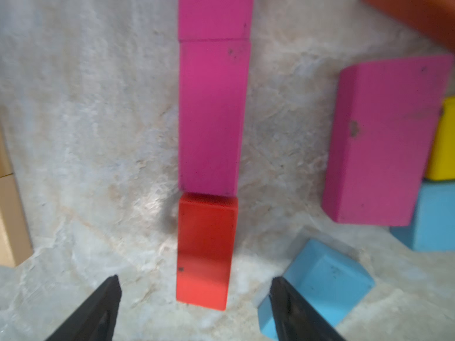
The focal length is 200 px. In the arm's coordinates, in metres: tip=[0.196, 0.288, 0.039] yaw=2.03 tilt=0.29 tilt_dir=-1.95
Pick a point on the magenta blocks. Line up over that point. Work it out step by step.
Magenta blocks: at (211, 116)
Where the gripper would land: (204, 270)
Error right in the image ~ 0.002 m
Error up in the image ~ 0.075 m
Image right, in the arm's axes = (cos(yaw), sin(yaw)) = (cos(2.03), sin(2.03)) = (-0.443, 0.896)
Image up, in the arm's axes = (-sin(yaw), cos(yaw)) = (-0.896, -0.443)
Move = error right * image right + error up * image up = 0.002 * (-0.443, 0.896) + 0.075 * (-0.896, -0.443) = (-0.068, -0.031) m
Target = tip + move = (0.196, 0.288) + (-0.068, -0.031) = (0.128, 0.257) m
Distance to move = sqrt((-0.068)**2 + (-0.031)**2) = 0.075 m
Lined up before the move (within 0.02 m)? 0.075 >= 0.02, so no
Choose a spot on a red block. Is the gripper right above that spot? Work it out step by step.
Red block: at (206, 247)
Where the gripper would land: (204, 270)
Error right in the image ~ 0.001 m
Error up in the image ~ 0.014 m
Image right, in the arm's axes = (cos(yaw), sin(yaw)) = (cos(2.03), sin(2.03)) = (-0.443, 0.896)
Image up, in the arm's axes = (-sin(yaw), cos(yaw)) = (-0.896, -0.443)
Move = error right * image right + error up * image up = 0.001 * (-0.443, 0.896) + 0.014 * (-0.896, -0.443) = (-0.013, -0.005) m
Target = tip + move = (0.196, 0.288) + (-0.013, -0.005) = (0.183, 0.283) m
Distance to move = sqrt((-0.013)**2 + (-0.005)**2) = 0.014 m
Lined up (within 0.02 m)? 0.014 < 0.02, so yes
